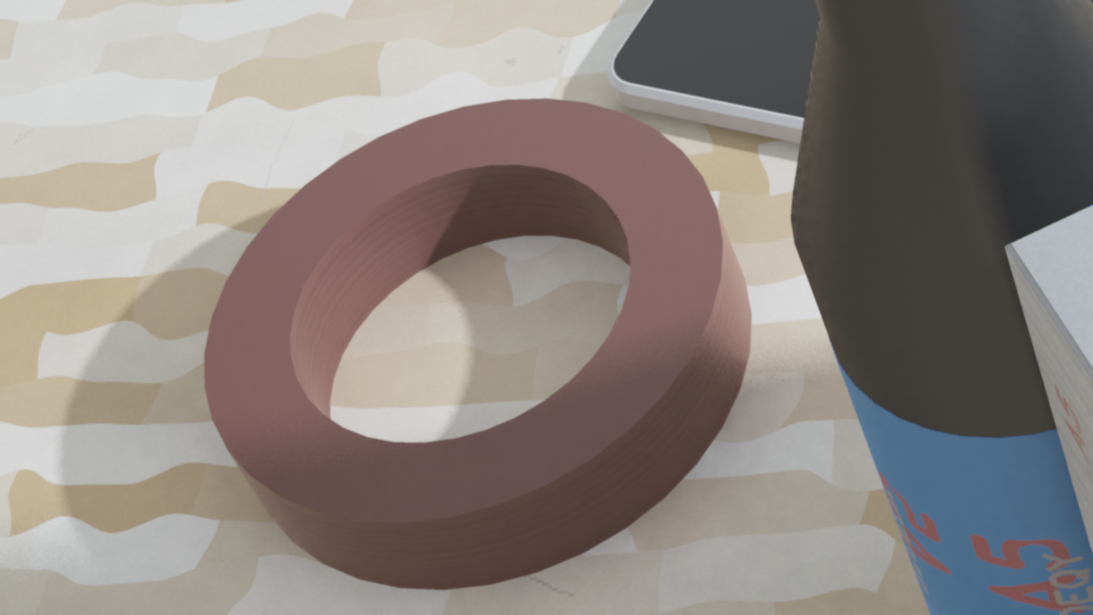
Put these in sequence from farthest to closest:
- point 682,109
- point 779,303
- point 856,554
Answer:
1. point 682,109
2. point 779,303
3. point 856,554

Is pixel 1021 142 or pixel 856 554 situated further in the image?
pixel 856 554

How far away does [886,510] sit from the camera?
0.557 metres

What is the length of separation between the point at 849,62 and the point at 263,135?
32.1cm

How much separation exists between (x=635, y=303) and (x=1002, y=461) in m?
0.170

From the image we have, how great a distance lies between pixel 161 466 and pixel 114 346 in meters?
0.042

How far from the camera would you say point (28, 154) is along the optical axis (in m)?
0.710

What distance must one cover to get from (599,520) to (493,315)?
0.072m

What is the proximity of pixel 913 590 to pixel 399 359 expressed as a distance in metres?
0.138

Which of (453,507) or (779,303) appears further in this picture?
(779,303)

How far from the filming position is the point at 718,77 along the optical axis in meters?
0.638

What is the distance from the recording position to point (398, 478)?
1.866ft

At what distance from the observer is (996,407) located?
40.9 cm

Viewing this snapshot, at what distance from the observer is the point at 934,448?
1.386 ft

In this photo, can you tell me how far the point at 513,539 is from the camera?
0.565 meters

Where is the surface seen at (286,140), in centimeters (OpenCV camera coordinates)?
(-6.3, -4.0, 68.3)

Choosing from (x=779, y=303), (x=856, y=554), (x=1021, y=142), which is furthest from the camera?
(x=779, y=303)

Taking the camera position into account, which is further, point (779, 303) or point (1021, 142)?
point (779, 303)

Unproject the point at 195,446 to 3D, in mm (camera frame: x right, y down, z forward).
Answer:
(-78, 31, 626)

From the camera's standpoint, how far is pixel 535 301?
2.042 feet

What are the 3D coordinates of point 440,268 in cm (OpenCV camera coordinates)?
(-2.4, -0.9, 63.8)

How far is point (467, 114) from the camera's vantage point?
633mm

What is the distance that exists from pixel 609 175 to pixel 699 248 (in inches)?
1.29
